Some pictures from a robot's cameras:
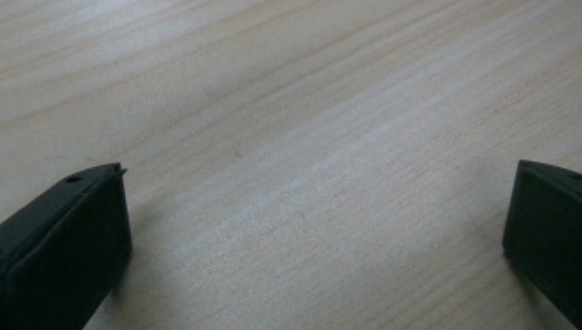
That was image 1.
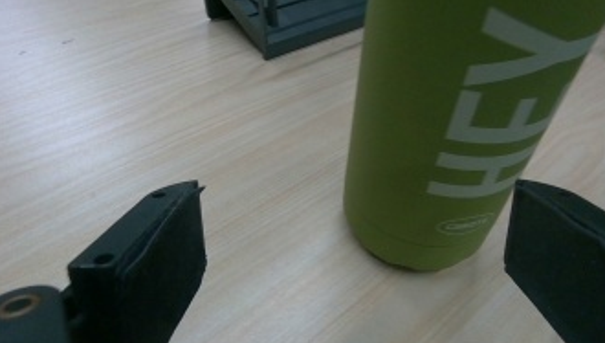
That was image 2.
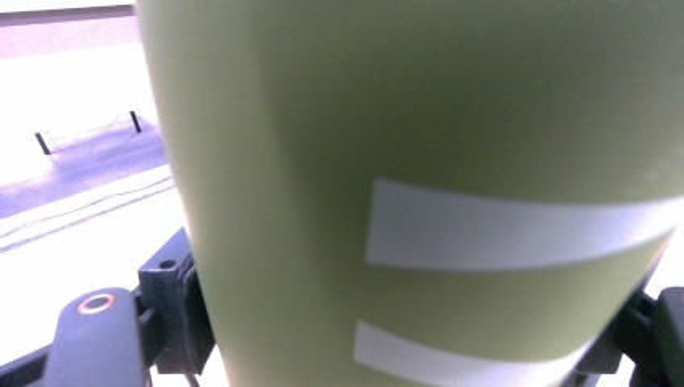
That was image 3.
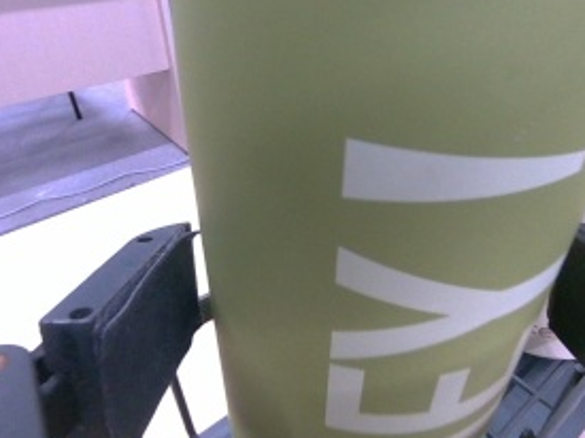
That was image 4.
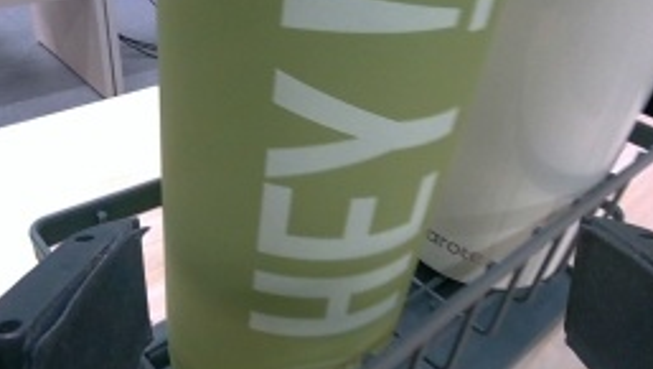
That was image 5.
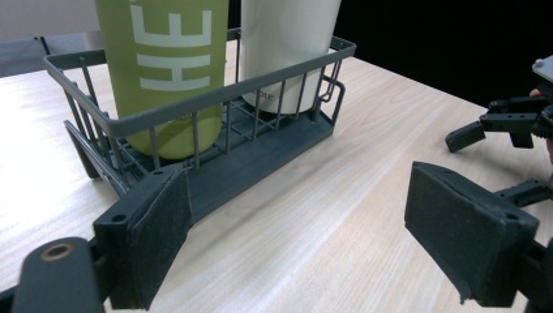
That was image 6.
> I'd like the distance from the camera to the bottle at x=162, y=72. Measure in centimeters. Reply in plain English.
Depth: 15.0 centimeters.
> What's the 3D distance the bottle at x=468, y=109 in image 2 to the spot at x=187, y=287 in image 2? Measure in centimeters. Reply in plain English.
It comes to 8.9 centimeters.
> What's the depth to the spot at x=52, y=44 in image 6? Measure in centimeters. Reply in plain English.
Approximately 191.8 centimeters.
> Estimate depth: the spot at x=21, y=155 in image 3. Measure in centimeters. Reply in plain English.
Approximately 169.6 centimeters.
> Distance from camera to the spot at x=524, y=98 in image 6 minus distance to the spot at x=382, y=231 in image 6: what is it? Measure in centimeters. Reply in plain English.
Roughly 6.5 centimeters.
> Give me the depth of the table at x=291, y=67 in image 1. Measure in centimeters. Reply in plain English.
12.3 centimeters.
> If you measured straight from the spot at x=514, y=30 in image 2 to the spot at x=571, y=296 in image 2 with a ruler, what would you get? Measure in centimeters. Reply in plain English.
I get 6.3 centimeters.
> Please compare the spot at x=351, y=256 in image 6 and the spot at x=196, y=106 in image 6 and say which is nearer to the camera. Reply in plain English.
The spot at x=196, y=106 in image 6 sits closer.
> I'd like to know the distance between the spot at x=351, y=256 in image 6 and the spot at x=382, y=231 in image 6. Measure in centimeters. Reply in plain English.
They're about 4.0 centimeters apart.
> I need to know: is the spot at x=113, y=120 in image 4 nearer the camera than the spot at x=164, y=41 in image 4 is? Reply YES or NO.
NO
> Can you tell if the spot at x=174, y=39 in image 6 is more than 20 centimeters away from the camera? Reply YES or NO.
NO
